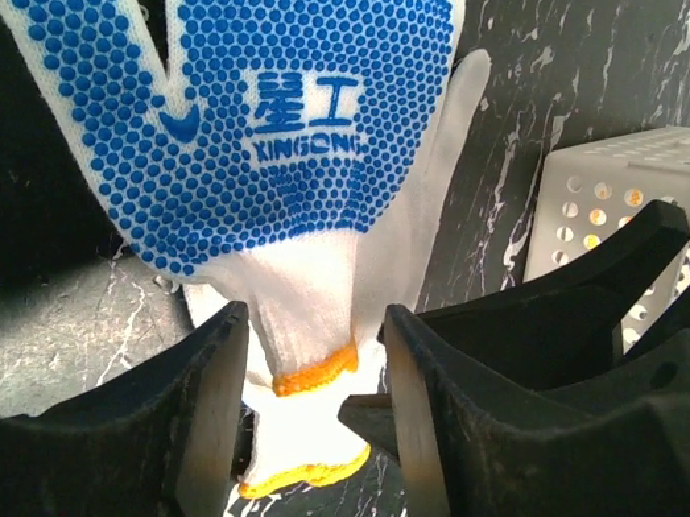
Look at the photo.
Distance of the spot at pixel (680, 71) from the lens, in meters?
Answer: It's about 0.413 meters away.
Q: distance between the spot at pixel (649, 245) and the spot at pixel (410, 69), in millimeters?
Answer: About 98 millimeters, straight-line.
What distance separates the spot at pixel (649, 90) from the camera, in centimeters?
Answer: About 38.3 centimeters.
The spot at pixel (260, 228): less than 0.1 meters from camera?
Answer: no
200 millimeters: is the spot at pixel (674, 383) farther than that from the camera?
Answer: no
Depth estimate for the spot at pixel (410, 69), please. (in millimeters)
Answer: Roughly 177 millimeters from the viewpoint.
